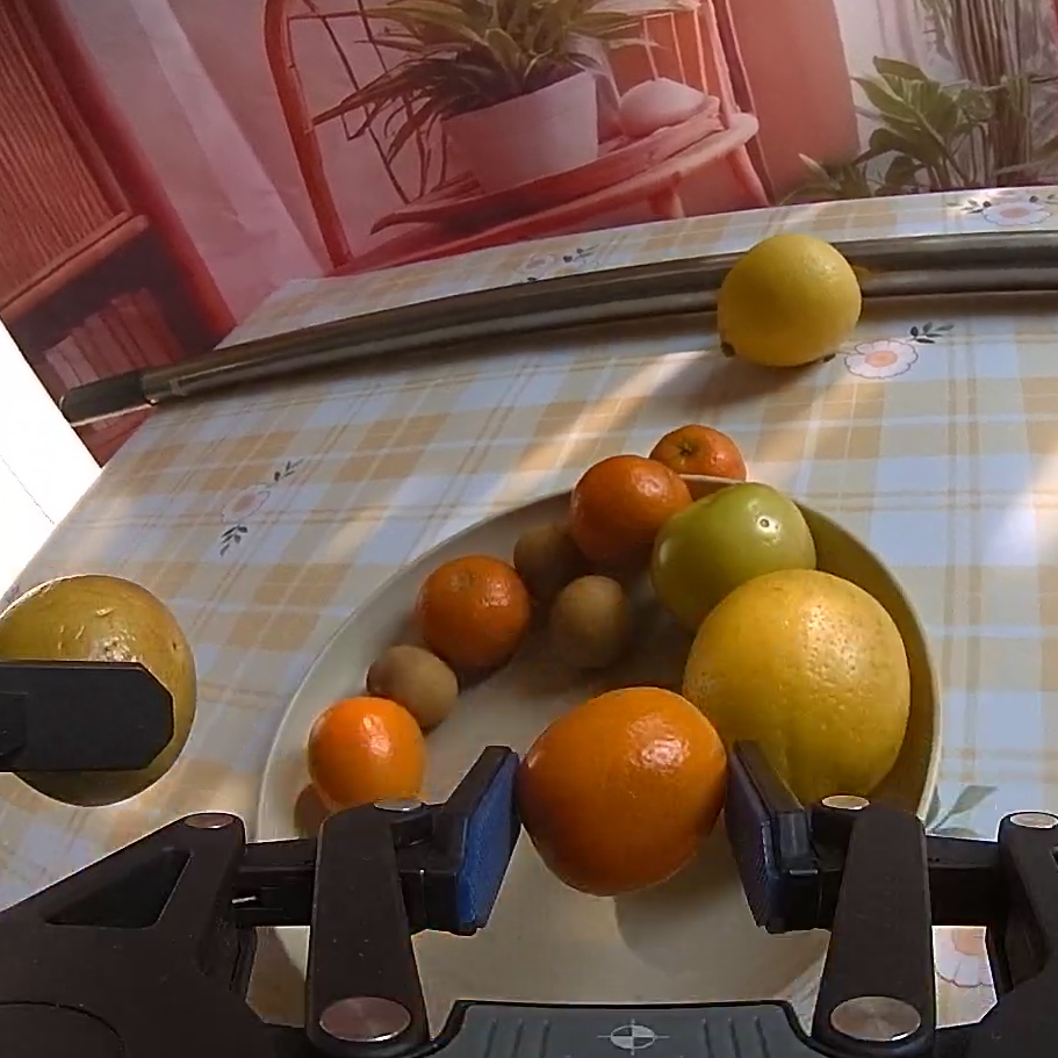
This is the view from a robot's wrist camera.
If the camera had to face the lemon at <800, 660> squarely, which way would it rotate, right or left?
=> right
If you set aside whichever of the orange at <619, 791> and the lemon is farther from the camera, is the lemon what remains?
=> no
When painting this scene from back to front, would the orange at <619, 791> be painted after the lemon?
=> yes
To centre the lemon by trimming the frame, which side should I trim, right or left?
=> left
